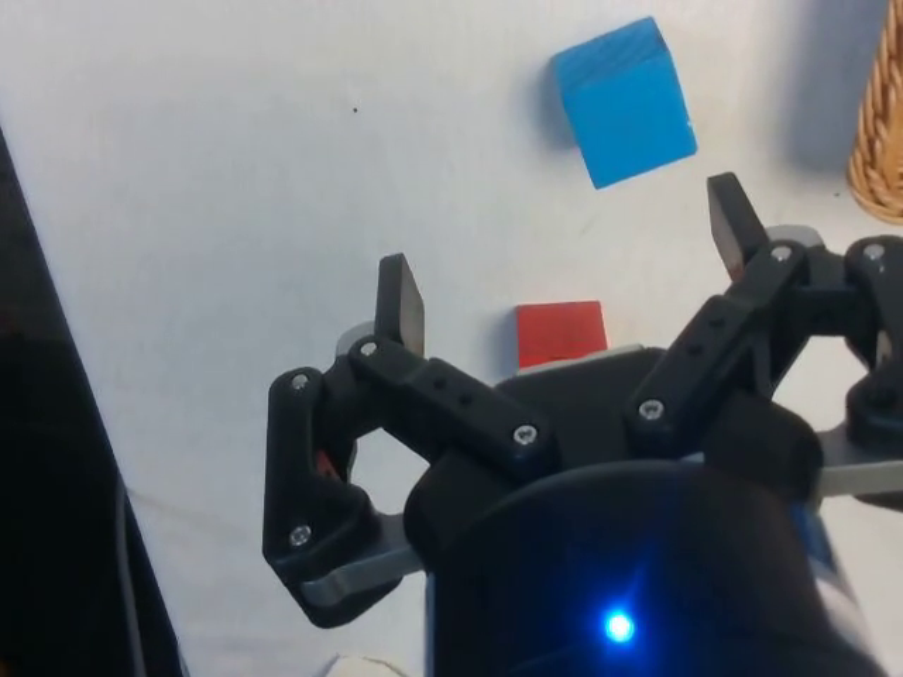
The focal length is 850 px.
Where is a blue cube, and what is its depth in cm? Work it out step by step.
Location: (624, 99)
Edge pixels: (600, 37), (649, 169)
Apparent span = sqrt((649 - 600)^2 + (169 - 37)^2) = 141 px
True span ≈ 6.7 cm
Distance = focal length * true span / apparent span = 850 * 6.7 / 141 = 40.4 cm
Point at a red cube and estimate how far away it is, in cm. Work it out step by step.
Location: (560, 337)
Edge pixels: (517, 337), (604, 327)
Apparent span = sqrt((604 - 517)^2 + (337 - 327)^2) = 88 px
True span ≈ 4.9 cm
Distance = focal length * true span / apparent span = 850 * 4.9 / 88 = 47.3 cm
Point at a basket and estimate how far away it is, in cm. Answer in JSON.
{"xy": [878, 134], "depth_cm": 37.2}
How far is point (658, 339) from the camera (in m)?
0.52
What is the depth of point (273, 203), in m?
0.47
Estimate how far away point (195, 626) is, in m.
0.73
